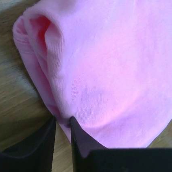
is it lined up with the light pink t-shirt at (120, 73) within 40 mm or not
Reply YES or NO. NO.
